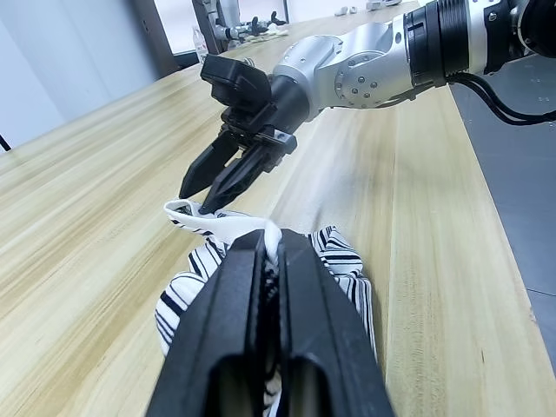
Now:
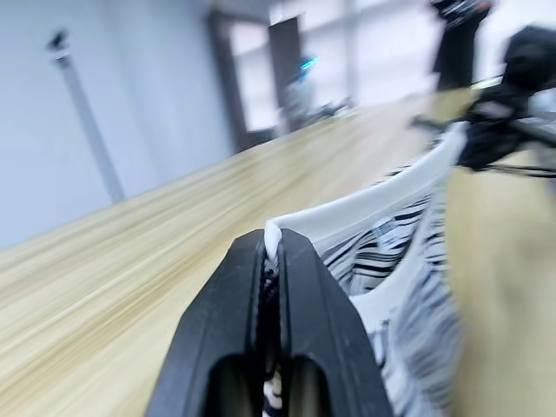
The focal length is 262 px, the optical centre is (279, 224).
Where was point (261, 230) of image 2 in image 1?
on the gripper
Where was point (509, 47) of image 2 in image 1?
out of view
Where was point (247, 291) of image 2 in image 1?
on the gripper
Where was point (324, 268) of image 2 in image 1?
on the gripper
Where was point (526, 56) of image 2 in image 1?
out of view
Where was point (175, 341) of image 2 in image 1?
on the gripper
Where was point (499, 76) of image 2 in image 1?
out of view
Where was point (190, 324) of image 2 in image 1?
on the gripper
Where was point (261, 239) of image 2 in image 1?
on the gripper
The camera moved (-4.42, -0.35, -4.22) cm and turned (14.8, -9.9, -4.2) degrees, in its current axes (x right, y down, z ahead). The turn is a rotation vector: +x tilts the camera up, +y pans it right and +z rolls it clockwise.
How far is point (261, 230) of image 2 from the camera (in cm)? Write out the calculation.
Same point in image 1: it moves with the camera, so can't triangulate
Estimated depth: about 9.3 cm
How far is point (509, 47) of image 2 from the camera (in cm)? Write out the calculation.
Same point in image 1: out of view, so can't triangulate
Estimated depth: about 19.7 cm
